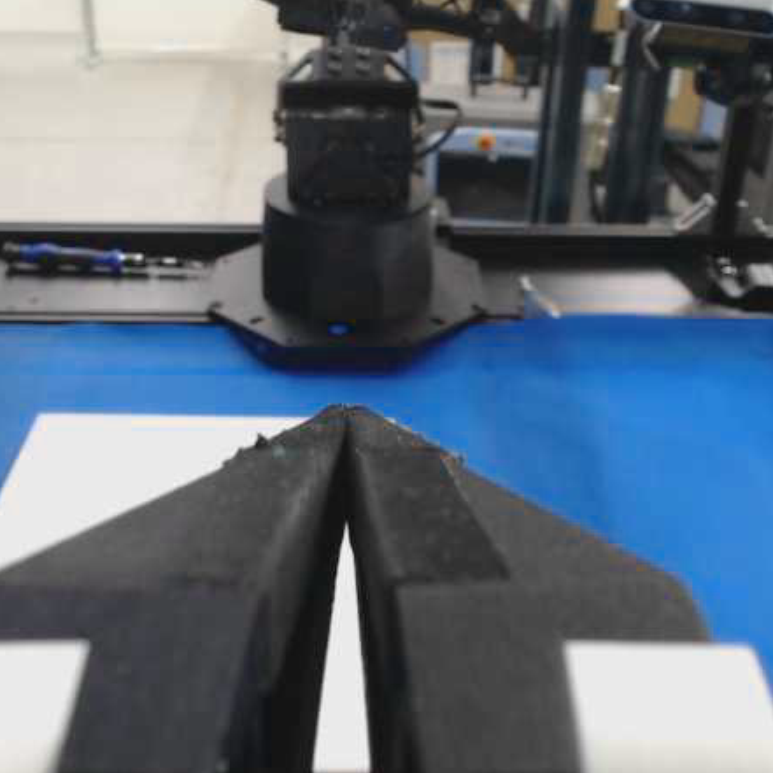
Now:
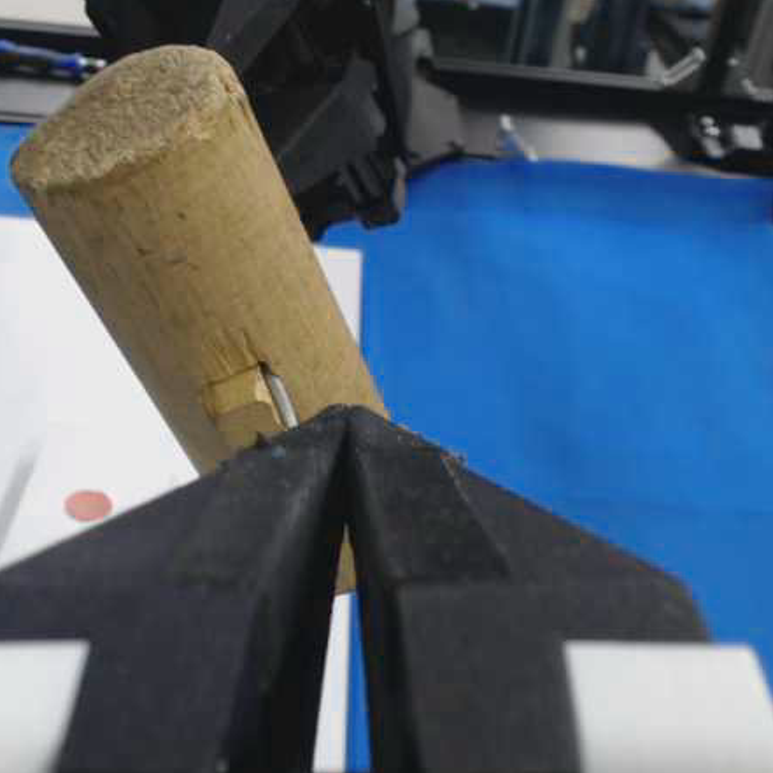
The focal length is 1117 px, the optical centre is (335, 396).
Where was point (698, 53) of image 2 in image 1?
[707, 198]
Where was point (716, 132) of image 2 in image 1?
[733, 271]
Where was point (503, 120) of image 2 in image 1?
[523, 280]
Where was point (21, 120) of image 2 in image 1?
[67, 318]
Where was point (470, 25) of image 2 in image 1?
[491, 176]
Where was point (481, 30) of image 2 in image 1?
[503, 179]
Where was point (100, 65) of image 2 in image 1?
[138, 259]
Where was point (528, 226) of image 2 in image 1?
[555, 381]
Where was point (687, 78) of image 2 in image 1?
[700, 221]
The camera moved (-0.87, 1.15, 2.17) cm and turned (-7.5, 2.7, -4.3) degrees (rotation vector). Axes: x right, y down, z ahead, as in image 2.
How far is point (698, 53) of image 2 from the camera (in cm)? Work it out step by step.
In image 1: (707, 198)
Lens distortion: small
With the camera's turn undone = (707, 198) rotated by (7.5, -2.7, 4.3) degrees = (679, 74)
Parallax in y = 74 - 53 = 21 px
Pixels from centre = 74 - 396 = -322 px
Depth = (focal length * move down - pixels from centre * move ahead) / parallax = (1117 * 1.15 - (-322) * 2.17) / 21 = (1284.55 - (-698.74)) / 21 = 1983.29 / 21 = 94.4 cm
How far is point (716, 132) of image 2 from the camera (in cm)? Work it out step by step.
In image 1: (733, 271)
Lens distortion: small
With the camera's turn undone = (733, 271) rotated by (7.5, -2.7, 4.3) degrees = (696, 152)
Parallax in x = 696 - 716 = -20 px
Pixels from centre = 696 - 335 = 361 px
Depth = (focal length * move right - pixels from centre * move ahead) / parallax = (1117 * (-0.87) - 361 * 2.17) / (-20) = (-971.79 - 783.37) / (-20) = -1755.16 / (-20) = 87.8 cm
